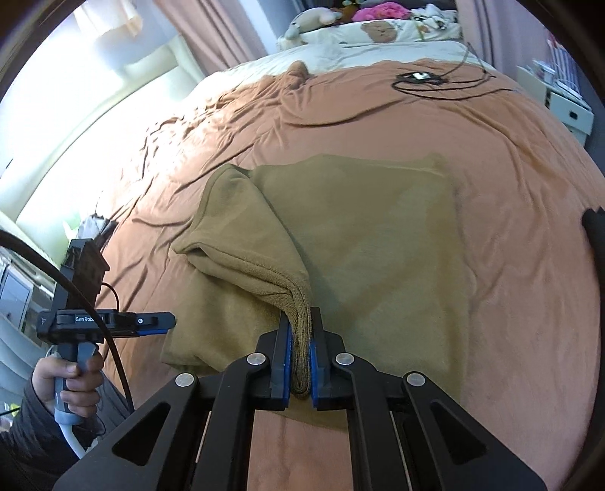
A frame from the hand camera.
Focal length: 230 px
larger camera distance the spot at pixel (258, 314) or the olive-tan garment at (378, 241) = The olive-tan garment at (378, 241).
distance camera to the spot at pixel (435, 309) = 17.3cm.
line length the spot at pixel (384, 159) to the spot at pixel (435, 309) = 23.2cm.
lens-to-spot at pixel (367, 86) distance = 48.4cm.
